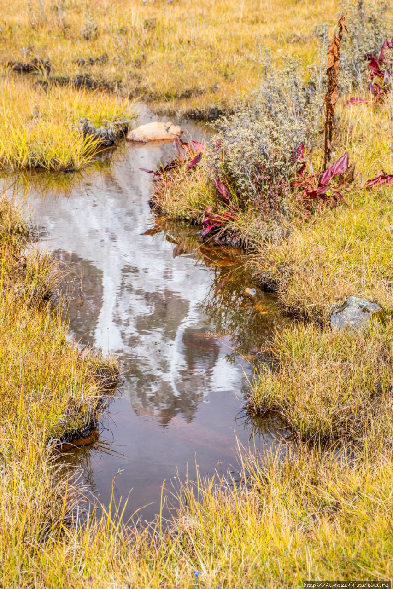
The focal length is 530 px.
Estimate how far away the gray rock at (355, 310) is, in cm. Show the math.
Endpoints: (332, 328), (363, 298)
Physical size ≈ 31.3 cm
Apparent size = √((363 − 332)² + (328 − 298)²) = 43 px
Depth = focal length × physical size ÷ apparent size = 530 × 31.3 ÷ 43 = 385.8 cm
